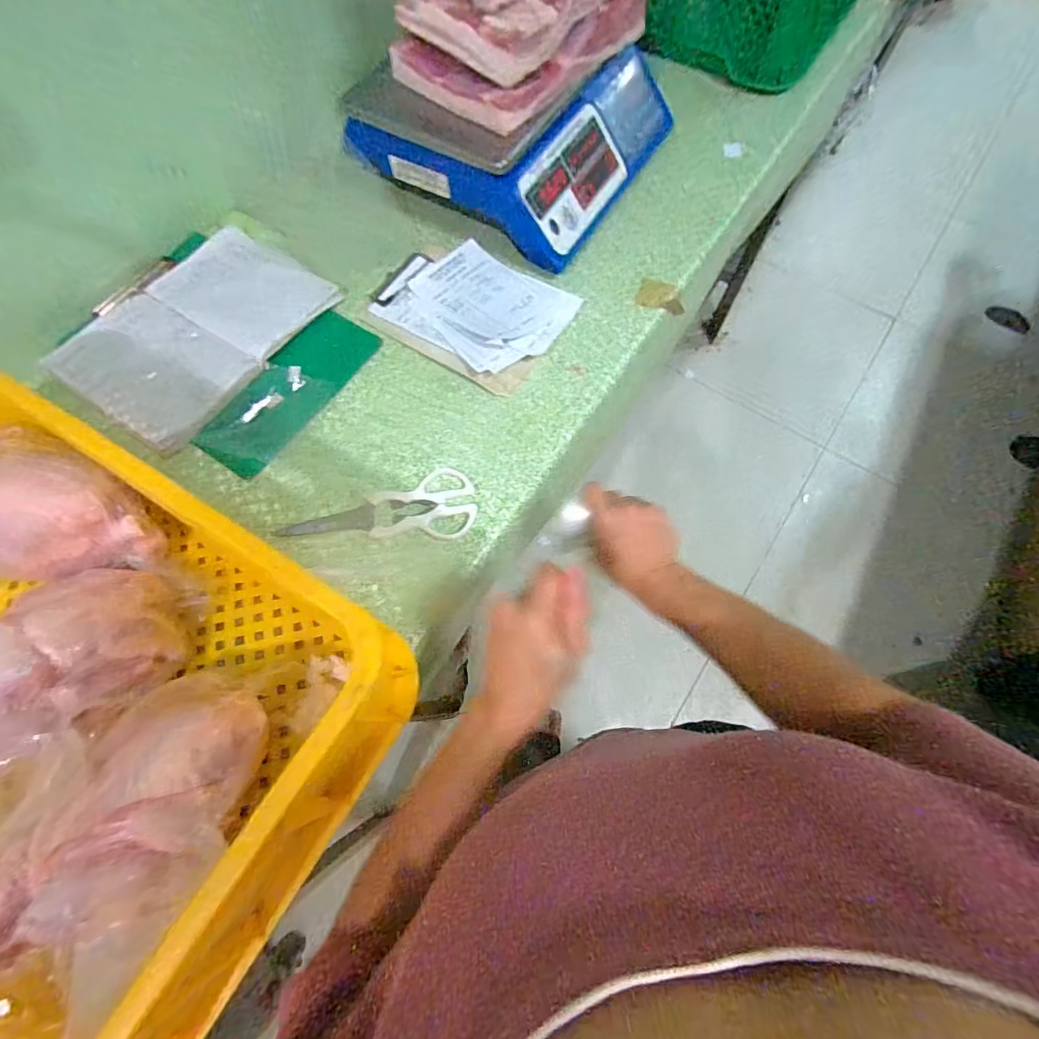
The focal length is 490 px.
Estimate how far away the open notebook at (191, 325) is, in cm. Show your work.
Opposite edges: (105, 416), (281, 252)
Physical size: about 28.6 cm
Size in the image = sqrt((281 - 105)^2 + (416 - 252)^2) = 241 px
Distance = focal length * physical size / size in the image = 490 * 28.6 / 241 = 58.1 cm
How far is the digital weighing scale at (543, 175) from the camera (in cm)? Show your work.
Opposite edges: (353, 154), (659, 87)
Physical size: about 40.8 cm
Size in the image = sqrt((659 - 353)^2 + (154 - 87)^2) = 313 px
Distance = focal length * physical size / size in the image = 490 * 40.8 / 313 = 63.9 cm
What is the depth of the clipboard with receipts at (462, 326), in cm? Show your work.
Opposite edges: (395, 271), (544, 354)
Physical size: about 20.8 cm
Size in the image = sqrt((544 - 395)^2 + (354 - 271)^2) = 171 px
Distance = focal length * physical size / size in the image = 490 * 20.8 / 171 = 59.6 cm
